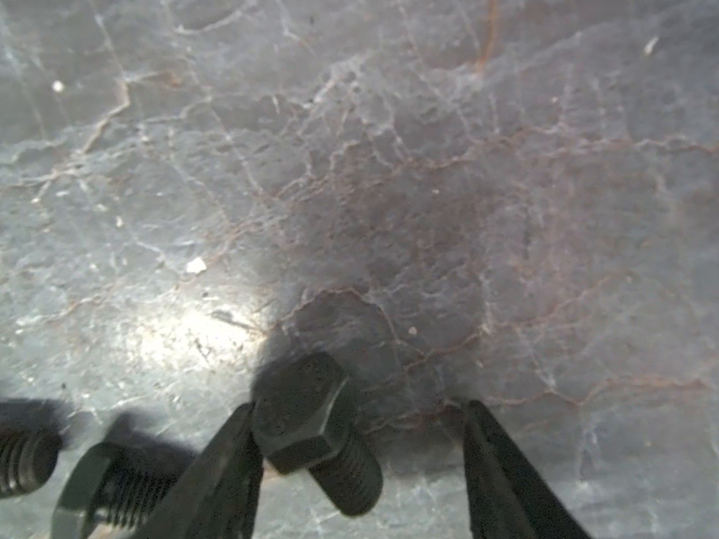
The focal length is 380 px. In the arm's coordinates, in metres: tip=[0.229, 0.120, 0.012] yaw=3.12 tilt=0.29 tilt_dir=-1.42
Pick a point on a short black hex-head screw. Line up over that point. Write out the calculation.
Short black hex-head screw: pixel (112, 495)
Where the gripper would land: (358, 430)
Error right in the picture: about -0.058 m
Error up in the picture: about -0.011 m
Picture right, in the arm's axes = (cos(yaw), sin(yaw)) = (cos(3.12), sin(3.12)) = (-1.000, 0.022)
Picture up, in the arm's axes = (-sin(yaw), cos(yaw)) = (-0.022, -1.000)
Move = error right * picture right + error up * picture up = -0.058 * (-1.000, 0.022) + (-0.011) * (-0.022, -1.000) = (0.058, 0.010) m
Goal = tip + move = (0.229, 0.120) + (0.058, 0.010) = (0.287, 0.130) m
Distance to move = sqrt(0.058^2 + 0.010^2) = 0.059 m
Lined up to begin with (within 0.02 m)? 0.059 >= 0.02, so no
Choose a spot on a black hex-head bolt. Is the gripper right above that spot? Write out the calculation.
Black hex-head bolt: pixel (305, 408)
Where the gripper would land: (358, 430)
Error right in the picture: about -0.011 m
Error up in the picture: about 0.012 m
Picture right, in the arm's axes = (cos(yaw), sin(yaw)) = (cos(3.12), sin(3.12)) = (-1.000, 0.022)
Picture up, in the arm's axes = (-sin(yaw), cos(yaw)) = (-0.022, -1.000)
Move = error right * picture right + error up * picture up = -0.011 * (-1.000, 0.022) + 0.012 * (-0.022, -1.000) = (0.011, -0.012) m
Goal = tip + move = (0.229, 0.120) + (0.011, -0.012) = (0.240, 0.108) m
Distance to move = sqrt(0.011^2 + (-0.012)^2) = 0.016 m
Lined up (within 0.02 m)? 0.016 < 0.02, so yes
